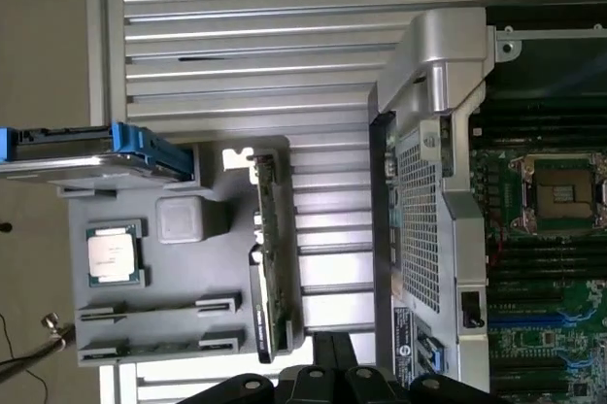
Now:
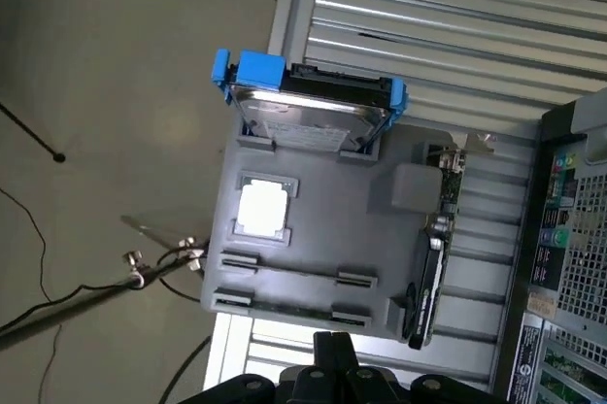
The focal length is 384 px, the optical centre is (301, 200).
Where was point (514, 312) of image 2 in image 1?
[381, 297]
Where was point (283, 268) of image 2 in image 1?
[147, 309]
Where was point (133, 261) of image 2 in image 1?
[51, 324]
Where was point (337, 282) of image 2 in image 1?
[199, 310]
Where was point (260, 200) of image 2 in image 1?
[108, 248]
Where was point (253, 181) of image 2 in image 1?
[97, 231]
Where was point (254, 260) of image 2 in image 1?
[112, 309]
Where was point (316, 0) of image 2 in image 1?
[125, 37]
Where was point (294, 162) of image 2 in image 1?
[137, 202]
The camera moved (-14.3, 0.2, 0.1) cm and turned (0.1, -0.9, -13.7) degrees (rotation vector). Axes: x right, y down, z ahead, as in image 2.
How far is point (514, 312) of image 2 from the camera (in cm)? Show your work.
Match in image 1: (381, 297)
Lens distortion: small
With the camera's turn undone = (381, 297) rotated by (-0.1, 0.9, 13.7) degrees = (362, 315)
Shift in x = 362 - 514 = -152 px
Pixels from centre = 362 - 301 = 61 px
Depth = (focal length * move right - pixels from centre * move ahead) / shift = (384 * (-14.3) - 61 * 0.1) / (-152) = (-5491.2 - 6.1) / (-152) = -5497.3 / (-152) = 36.2 cm
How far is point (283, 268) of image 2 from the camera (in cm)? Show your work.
Match in image 1: (147, 309)
Lens distortion: small
With the camera's turn undone = (147, 309) rotated by (-0.1, 0.9, 13.7) degrees = (133, 270)
Shift in x = 133 - 283 = -150 px
Pixels from centre = 133 - 301 = -168 px
Depth = (focal length * move right - pixels from centre * move ahead) / shift = (384 * (-14.3) - (-168) * 0.1) / (-150) = (-5491.2 - (-16.8)) / (-150) = -5474.4 / (-150) = 36.5 cm
